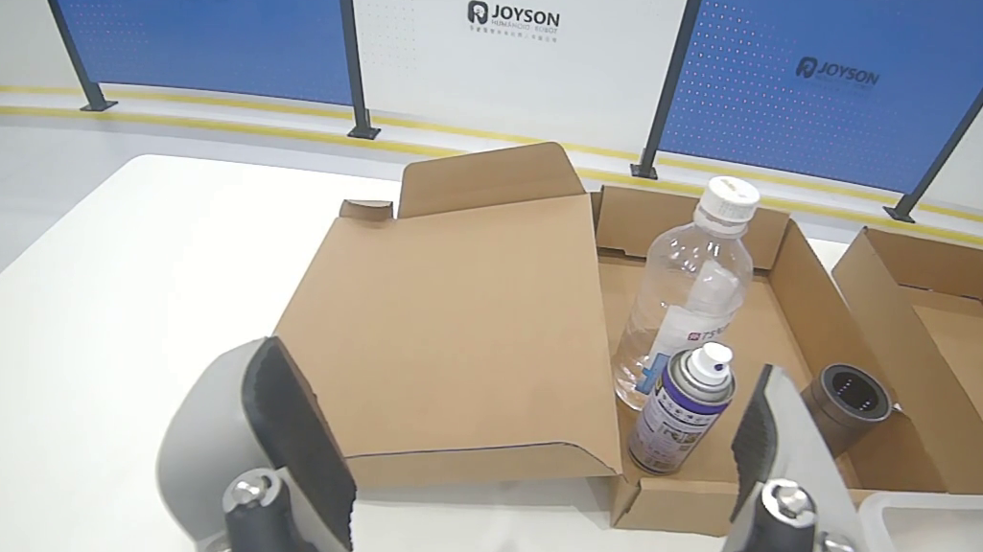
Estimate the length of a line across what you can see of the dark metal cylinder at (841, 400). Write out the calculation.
True size ≈ 4.9 cm
Endpoints: (819, 372), (866, 432)
Apparent size = √((866 − 819)² + (432 − 372)²) = 76 px
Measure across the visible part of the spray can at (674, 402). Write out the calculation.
True size ≈ 3.9 cm
Endpoints: (654, 391), (713, 423)
Apparent size = √((713 − 654)² + (423 − 391)²) = 67 px
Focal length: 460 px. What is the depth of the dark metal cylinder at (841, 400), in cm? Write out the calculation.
Distance from the camera = focal length × true size / apparent size = 460 × 4.9 / 76 = 29.7 cm
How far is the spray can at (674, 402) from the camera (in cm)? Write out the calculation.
Distance from the camera = focal length × true size / apparent size = 460 × 3.9 / 67 = 26.8 cm
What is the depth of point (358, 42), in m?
2.052
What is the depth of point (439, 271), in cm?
41.3
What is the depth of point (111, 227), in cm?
44.6
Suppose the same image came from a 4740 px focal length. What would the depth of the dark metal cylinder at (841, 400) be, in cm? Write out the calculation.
Distance from the camera = focal length × true size / apparent size = 4740 × 4.9 / 76 = 305.6 cm
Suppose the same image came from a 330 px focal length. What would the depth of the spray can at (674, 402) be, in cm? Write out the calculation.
Distance from the camera = focal length × true size / apparent size = 330 × 3.9 / 67 = 19.2 cm
